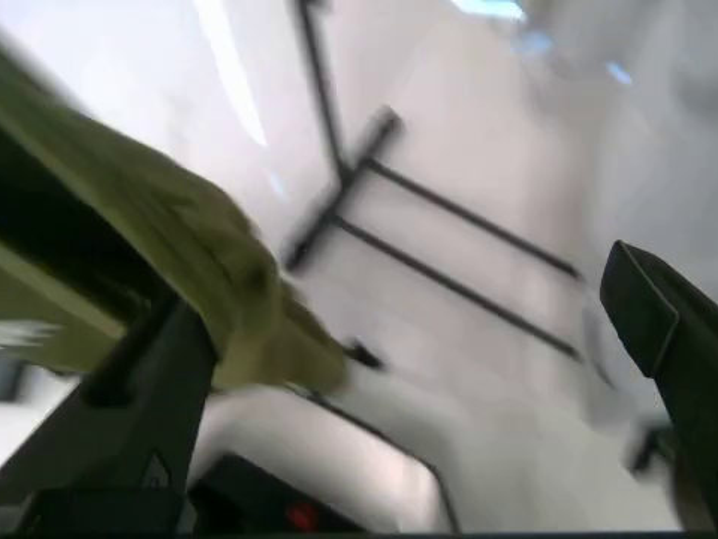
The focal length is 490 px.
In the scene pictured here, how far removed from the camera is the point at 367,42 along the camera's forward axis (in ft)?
3.733

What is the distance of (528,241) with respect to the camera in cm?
94.9

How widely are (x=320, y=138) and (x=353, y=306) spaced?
15.11 inches

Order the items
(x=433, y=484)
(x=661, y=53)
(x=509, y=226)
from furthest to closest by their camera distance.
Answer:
(x=509, y=226) > (x=433, y=484) > (x=661, y=53)

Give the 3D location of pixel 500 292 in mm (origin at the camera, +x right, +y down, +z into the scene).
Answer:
(277, 44, 923)

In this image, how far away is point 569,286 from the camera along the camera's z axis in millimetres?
915

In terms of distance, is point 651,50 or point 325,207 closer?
point 651,50

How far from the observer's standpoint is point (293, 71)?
3.662 ft

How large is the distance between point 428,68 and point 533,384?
73.6 cm

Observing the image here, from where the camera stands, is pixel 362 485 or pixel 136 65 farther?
pixel 136 65

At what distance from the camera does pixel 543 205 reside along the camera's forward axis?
3.196 feet

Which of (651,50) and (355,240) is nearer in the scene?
(651,50)

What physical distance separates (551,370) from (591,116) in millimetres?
572

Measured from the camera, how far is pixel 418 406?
868 millimetres

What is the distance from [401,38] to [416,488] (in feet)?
3.243

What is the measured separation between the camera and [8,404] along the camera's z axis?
88.6 centimetres

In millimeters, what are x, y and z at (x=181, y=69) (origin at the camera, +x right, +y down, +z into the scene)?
(-408, -463, 1134)

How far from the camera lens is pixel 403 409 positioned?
86.8cm

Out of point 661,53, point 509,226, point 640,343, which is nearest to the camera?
point 640,343

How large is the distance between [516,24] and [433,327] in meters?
0.746

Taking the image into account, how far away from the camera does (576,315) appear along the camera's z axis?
2.952ft

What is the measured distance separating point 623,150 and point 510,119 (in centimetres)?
66.7

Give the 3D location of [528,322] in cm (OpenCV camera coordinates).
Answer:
(32.4, 10.0, 89.7)
